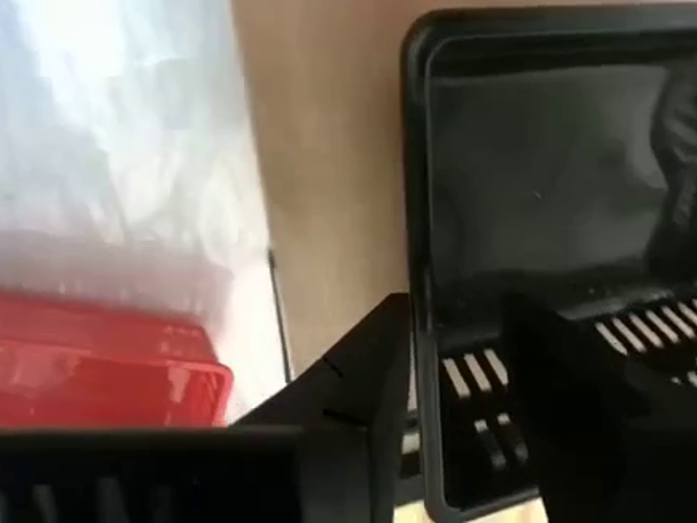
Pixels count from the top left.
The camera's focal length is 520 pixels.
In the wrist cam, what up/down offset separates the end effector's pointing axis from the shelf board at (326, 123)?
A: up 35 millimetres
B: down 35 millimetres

A

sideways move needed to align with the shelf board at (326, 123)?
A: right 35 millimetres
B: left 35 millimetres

B

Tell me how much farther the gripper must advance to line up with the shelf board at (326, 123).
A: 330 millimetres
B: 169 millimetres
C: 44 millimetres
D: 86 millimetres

C

